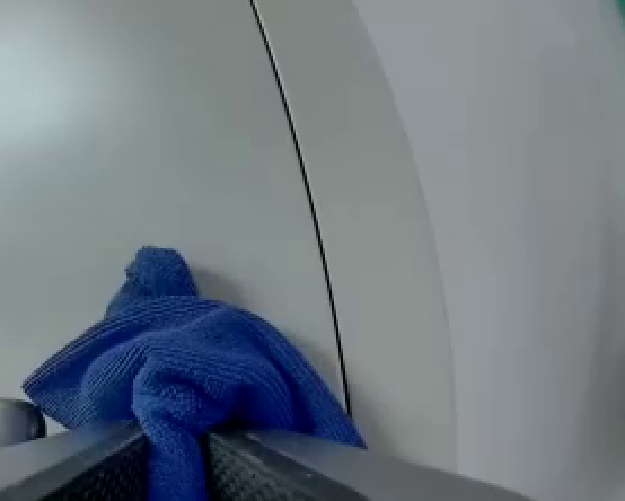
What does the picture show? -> A gripper holds a crumpled blue cloth against a smooth, pale grey surface with a thin, dark curved line running down it.
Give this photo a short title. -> Gripper holding a blue cloth
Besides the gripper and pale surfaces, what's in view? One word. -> Cloth
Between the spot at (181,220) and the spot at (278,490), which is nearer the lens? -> the spot at (278,490)
